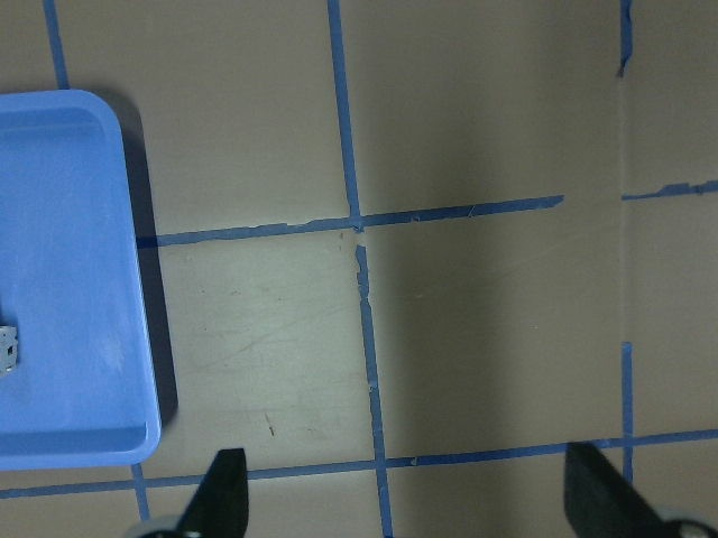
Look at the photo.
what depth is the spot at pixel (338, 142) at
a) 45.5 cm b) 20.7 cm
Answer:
a)
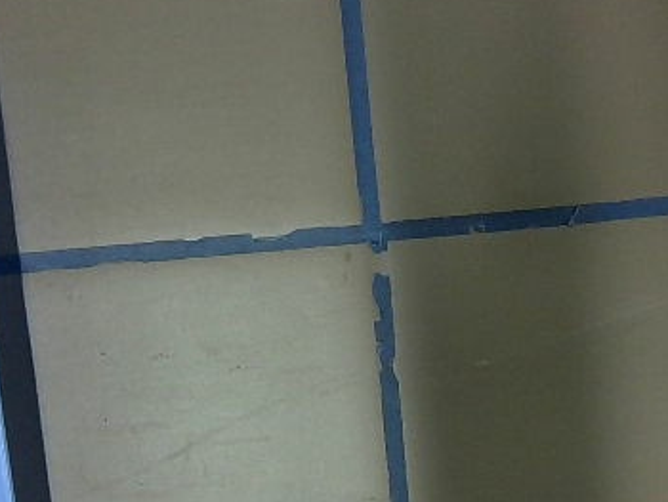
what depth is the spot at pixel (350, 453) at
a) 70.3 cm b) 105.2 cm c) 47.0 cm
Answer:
c)
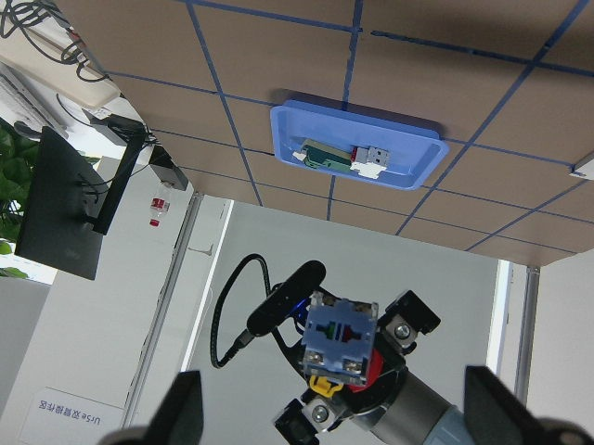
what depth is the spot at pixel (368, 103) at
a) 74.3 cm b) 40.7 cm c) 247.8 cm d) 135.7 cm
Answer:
a)
